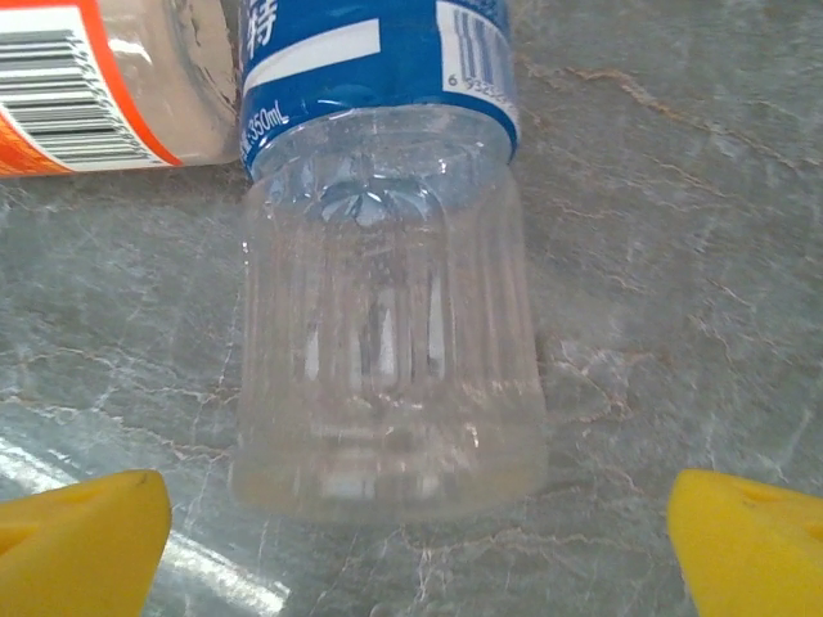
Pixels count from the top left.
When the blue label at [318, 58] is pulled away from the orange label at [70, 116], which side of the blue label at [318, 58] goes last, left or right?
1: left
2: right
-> 1
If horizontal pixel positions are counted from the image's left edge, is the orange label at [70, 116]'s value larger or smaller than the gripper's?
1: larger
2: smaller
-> 2
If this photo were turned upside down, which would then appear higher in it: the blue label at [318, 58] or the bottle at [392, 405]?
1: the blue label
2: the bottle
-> 2
